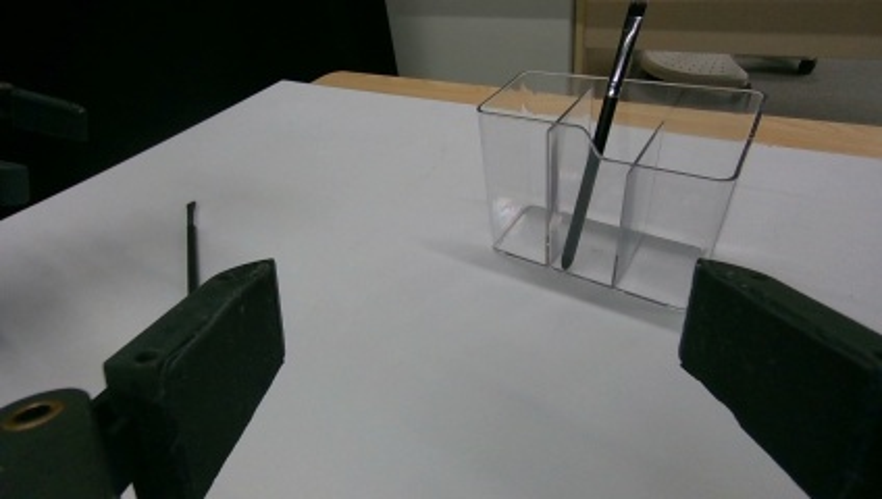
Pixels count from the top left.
Q: i wonder if the organizer is wider than 28 cm
True or false?
A: false
